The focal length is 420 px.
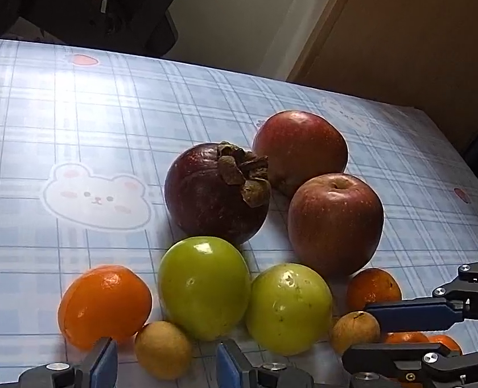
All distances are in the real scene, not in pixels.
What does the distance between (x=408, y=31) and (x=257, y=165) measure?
47.2cm

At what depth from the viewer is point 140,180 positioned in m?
0.27

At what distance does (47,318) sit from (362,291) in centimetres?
18.3

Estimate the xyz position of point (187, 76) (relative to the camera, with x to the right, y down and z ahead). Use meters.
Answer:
(-0.047, -0.112, 0.396)

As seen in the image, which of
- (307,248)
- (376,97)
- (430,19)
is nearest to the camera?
(307,248)

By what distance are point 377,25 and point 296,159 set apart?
393 mm

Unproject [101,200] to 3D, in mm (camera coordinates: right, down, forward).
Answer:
(-81, 3, 245)

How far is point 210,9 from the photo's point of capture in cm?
119.6

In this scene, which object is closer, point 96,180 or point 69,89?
point 96,180

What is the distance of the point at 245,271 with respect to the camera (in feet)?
0.67

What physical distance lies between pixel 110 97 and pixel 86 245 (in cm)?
14.9

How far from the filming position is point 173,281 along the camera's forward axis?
0.19 metres

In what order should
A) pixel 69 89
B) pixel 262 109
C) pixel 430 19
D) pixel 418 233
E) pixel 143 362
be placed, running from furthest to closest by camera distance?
pixel 430 19
pixel 262 109
pixel 418 233
pixel 69 89
pixel 143 362

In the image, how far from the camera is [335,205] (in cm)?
24.4

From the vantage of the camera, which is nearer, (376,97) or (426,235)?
(426,235)

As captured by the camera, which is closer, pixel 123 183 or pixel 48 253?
pixel 48 253

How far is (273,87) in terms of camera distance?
454mm

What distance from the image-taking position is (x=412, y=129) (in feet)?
1.83

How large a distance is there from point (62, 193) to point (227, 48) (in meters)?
1.14

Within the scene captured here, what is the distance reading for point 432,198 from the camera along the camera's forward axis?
43.5 cm

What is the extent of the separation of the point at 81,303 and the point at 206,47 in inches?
47.96

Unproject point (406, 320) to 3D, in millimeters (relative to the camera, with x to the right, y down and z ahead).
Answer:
(95, 66, 216)

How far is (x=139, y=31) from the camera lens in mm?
929
